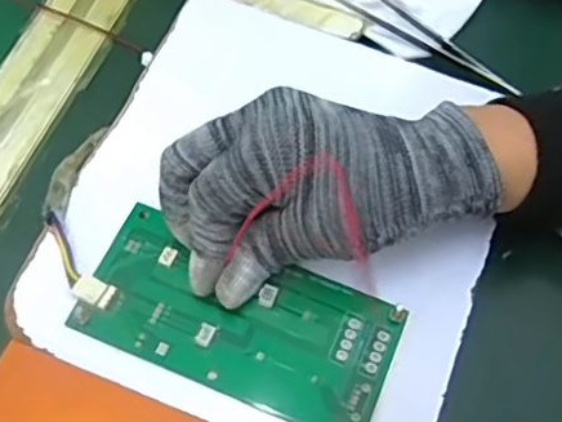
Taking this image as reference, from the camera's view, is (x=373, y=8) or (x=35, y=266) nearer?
(x=35, y=266)

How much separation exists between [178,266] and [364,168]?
10.1 cm

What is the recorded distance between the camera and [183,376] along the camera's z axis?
32.1cm

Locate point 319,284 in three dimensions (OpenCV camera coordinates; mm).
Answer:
(17, 33, 342)

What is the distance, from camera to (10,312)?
0.337 m

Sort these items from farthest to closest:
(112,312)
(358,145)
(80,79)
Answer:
1. (80,79)
2. (112,312)
3. (358,145)

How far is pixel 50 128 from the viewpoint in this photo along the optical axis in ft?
1.312

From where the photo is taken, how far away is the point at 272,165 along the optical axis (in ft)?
0.955

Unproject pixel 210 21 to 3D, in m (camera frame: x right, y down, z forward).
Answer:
(-0.038, -0.103, 0.412)

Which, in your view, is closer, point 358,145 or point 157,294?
point 358,145

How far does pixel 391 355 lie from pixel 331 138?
10.1 centimetres

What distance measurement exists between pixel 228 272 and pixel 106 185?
0.085m

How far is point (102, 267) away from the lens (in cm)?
33.9

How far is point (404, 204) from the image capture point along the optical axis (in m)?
0.299

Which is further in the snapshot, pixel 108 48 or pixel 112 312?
pixel 108 48

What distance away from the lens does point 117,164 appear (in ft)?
1.219

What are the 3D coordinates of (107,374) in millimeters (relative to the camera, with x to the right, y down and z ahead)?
(-72, 68, 321)

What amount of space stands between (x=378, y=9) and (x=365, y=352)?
20.1 centimetres

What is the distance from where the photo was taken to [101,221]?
353 millimetres

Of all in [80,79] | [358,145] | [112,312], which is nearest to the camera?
[358,145]

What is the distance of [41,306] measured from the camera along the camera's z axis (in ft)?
1.095

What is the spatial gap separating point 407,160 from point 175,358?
0.420 ft

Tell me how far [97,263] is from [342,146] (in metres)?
0.126
